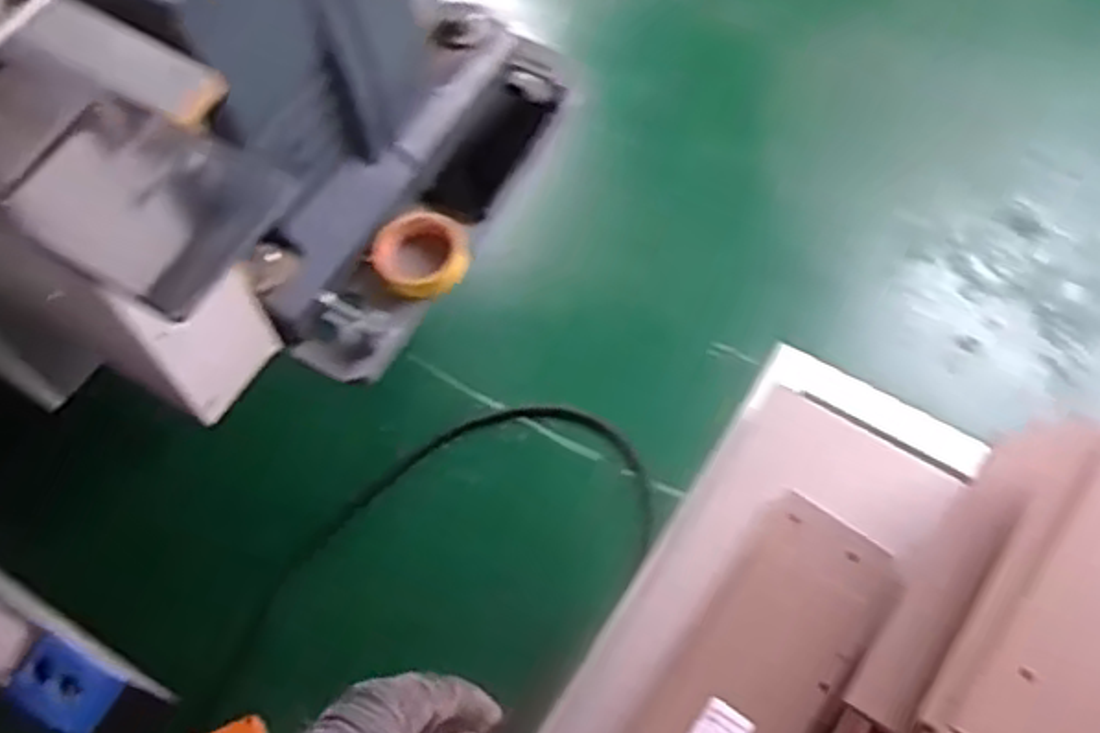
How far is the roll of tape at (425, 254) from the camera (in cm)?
110.2
